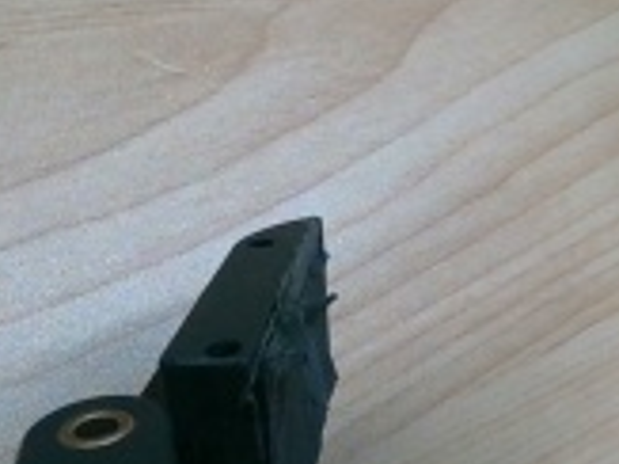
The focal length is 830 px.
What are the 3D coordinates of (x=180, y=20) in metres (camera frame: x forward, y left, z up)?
(0.161, 0.023, 0.038)

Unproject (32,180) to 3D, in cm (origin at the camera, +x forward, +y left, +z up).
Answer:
(13.4, 4.1, 0.7)

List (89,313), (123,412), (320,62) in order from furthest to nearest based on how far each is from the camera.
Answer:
(320,62) > (89,313) > (123,412)

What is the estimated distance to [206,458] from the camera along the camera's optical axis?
7.7 centimetres

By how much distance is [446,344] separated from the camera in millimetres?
135

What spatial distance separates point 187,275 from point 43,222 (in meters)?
0.022

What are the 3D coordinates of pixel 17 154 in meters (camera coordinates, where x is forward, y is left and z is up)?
(0.136, 0.043, 0.011)

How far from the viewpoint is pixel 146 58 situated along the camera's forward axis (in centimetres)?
15.4

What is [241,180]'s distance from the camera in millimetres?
144

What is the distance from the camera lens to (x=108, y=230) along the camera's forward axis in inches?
5.22

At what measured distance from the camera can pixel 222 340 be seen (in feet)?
0.260

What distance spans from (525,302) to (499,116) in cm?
4.5

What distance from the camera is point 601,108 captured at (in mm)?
183

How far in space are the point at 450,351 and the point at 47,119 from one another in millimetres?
74

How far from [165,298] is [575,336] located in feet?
0.234

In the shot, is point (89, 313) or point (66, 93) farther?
point (66, 93)

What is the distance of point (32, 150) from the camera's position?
137 millimetres

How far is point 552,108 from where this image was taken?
0.583ft

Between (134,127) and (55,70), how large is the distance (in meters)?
0.016

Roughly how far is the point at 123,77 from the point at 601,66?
109 millimetres

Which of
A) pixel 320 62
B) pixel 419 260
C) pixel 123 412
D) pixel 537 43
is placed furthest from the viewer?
pixel 537 43

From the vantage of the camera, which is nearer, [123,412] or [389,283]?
[123,412]
